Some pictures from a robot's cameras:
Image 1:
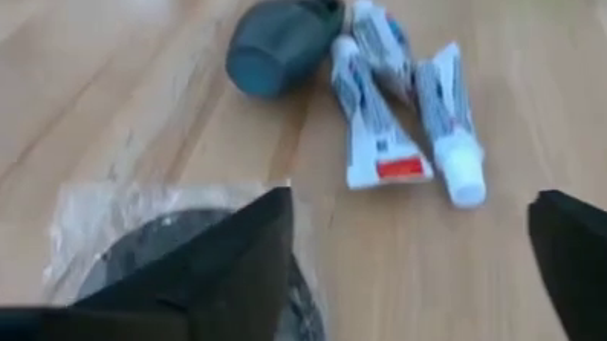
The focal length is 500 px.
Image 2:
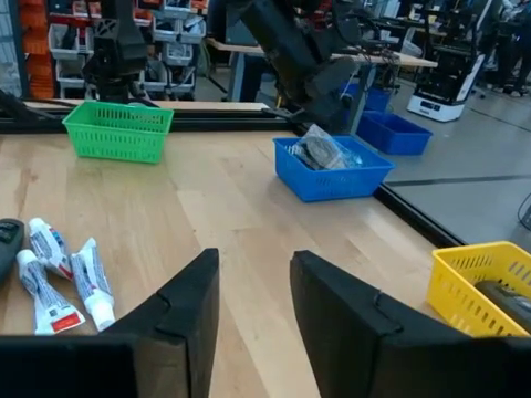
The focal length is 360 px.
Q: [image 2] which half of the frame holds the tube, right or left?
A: left
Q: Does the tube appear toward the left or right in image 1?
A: right
